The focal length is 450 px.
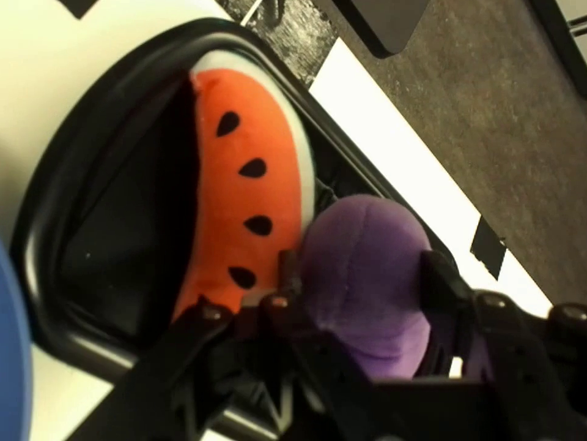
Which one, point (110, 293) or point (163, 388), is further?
point (110, 293)

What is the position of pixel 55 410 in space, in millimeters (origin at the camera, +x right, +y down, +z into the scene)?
(-90, 72, 166)

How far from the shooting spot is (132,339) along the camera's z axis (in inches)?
6.61

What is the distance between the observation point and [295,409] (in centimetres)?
9.9

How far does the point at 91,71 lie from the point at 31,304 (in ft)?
0.311

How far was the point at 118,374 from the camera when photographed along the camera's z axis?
0.504 feet

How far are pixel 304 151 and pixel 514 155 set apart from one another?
6.622 ft

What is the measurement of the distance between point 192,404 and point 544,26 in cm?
252.2

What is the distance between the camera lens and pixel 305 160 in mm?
177

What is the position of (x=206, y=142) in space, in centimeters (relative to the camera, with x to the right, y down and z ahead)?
(-3.3, -3.0, 17.1)

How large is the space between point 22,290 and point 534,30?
2428 mm

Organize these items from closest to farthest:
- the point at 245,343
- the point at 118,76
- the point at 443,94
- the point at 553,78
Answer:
1. the point at 245,343
2. the point at 118,76
3. the point at 443,94
4. the point at 553,78

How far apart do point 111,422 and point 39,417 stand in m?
0.108

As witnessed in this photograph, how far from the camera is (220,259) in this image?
17.0 cm

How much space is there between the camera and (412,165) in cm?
30.5

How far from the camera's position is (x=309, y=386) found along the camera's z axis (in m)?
0.087

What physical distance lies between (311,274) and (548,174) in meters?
2.316

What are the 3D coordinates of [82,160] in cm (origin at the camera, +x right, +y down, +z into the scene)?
(-7.0, -2.0, 14.6)

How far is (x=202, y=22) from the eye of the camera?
177mm

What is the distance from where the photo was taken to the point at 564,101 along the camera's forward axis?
227.0 cm

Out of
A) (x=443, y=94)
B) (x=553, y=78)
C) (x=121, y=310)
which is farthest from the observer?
(x=553, y=78)

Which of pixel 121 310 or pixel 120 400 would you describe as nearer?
pixel 120 400
